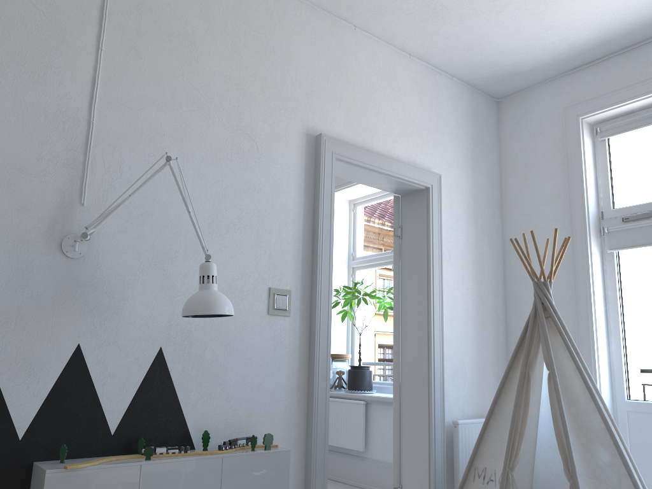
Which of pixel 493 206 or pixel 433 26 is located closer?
pixel 433 26

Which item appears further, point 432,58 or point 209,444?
point 432,58

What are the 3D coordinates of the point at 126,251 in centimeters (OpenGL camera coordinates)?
(-80, -1, -227)

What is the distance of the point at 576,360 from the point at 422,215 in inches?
47.7

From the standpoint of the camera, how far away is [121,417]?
2.17 metres

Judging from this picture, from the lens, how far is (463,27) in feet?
10.8

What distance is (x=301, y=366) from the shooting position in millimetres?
2724

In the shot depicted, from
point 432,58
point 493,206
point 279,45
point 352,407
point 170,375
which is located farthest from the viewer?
point 352,407

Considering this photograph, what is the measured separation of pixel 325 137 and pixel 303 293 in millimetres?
831

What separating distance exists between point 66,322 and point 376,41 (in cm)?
238

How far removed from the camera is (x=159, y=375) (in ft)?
7.49

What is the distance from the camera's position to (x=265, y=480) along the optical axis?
7.61 feet

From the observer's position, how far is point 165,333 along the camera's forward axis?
232 cm

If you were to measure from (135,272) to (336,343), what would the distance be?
133 inches

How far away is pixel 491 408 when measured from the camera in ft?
9.37

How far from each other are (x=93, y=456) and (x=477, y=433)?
85.7 inches

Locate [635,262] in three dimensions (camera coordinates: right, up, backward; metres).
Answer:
(1.84, -0.08, -3.36)

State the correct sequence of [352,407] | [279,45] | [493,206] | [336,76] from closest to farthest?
[279,45] < [336,76] < [493,206] < [352,407]

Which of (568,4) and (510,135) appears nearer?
(568,4)

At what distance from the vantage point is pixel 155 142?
2.41 m

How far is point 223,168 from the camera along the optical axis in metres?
2.61

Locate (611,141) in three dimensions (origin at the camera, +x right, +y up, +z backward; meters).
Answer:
(1.81, 0.68, -3.58)

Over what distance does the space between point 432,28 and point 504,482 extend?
8.09 ft
